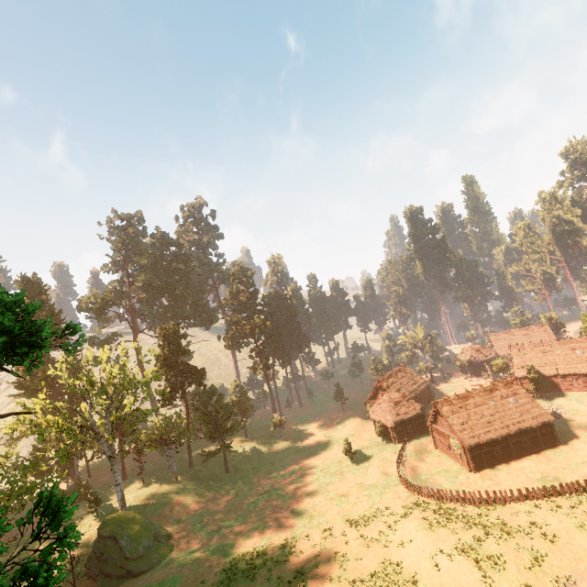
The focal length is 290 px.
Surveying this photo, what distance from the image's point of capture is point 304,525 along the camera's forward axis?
32.4 meters

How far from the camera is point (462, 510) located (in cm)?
2686

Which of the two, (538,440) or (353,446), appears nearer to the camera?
(538,440)

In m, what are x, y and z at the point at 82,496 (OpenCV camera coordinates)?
(-30.43, 29.24, 42.25)

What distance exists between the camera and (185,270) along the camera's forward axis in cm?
6844

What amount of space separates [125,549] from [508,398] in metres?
49.6

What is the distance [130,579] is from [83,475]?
121 feet

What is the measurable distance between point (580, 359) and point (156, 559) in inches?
2627

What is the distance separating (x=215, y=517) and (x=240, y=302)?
41.4 meters

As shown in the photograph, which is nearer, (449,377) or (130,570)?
(130,570)

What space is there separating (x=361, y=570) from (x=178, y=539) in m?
22.5

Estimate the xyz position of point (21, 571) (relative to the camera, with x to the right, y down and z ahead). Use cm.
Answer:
(-598, 612, 645)

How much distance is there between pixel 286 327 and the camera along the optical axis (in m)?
75.6

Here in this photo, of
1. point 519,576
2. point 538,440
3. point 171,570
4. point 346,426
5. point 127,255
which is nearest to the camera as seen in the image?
point 519,576

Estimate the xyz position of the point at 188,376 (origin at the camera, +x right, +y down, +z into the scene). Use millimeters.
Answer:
(-18349, 14503, 51281)

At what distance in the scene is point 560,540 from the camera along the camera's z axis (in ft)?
68.3

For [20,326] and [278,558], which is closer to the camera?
[20,326]

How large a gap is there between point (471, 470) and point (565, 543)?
1624cm

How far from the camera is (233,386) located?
58312 millimetres

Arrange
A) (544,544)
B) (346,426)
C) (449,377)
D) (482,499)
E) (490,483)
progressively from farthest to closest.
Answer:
(449,377) → (346,426) → (490,483) → (482,499) → (544,544)

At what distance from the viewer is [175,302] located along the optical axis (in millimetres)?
67000

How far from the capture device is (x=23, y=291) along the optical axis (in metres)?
10.4

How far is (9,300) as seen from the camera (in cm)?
887
